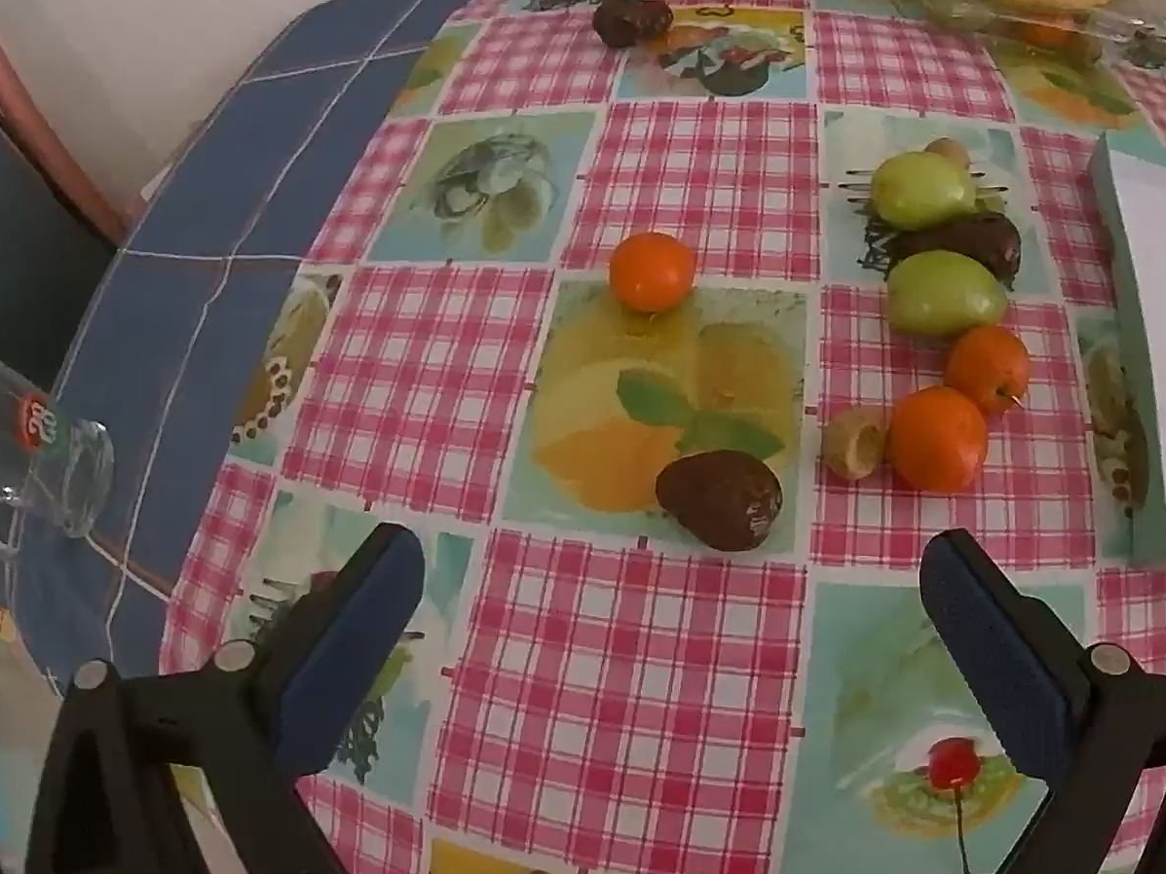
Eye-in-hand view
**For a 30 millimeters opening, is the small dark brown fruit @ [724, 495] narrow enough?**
nope

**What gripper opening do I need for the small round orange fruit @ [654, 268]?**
Edge to edge, the small round orange fruit @ [654, 268] spans 36 millimeters.

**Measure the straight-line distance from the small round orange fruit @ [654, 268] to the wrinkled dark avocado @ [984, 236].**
The segment joining the small round orange fruit @ [654, 268] and the wrinkled dark avocado @ [984, 236] has a length of 145 millimeters.

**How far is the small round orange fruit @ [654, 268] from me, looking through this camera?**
The distance between the lens and the small round orange fruit @ [654, 268] is 247 millimeters.

